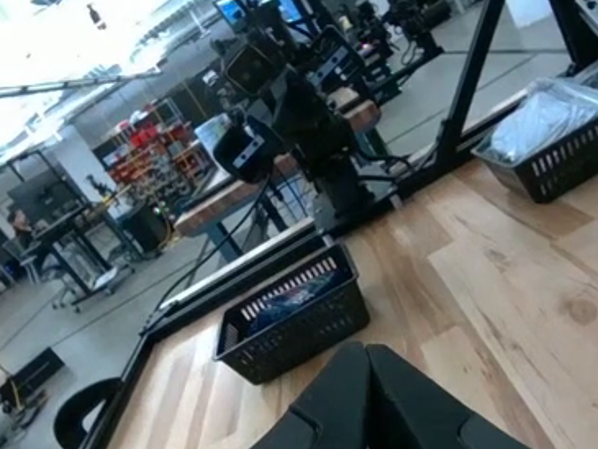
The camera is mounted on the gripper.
Does the width of the black basket near (282, 344) exceed 0.2 metres? Answer yes or no. No.
Checking: how far is the black basket near (282, 344) from my camera right now? A rough figure will do. 0.49 metres.
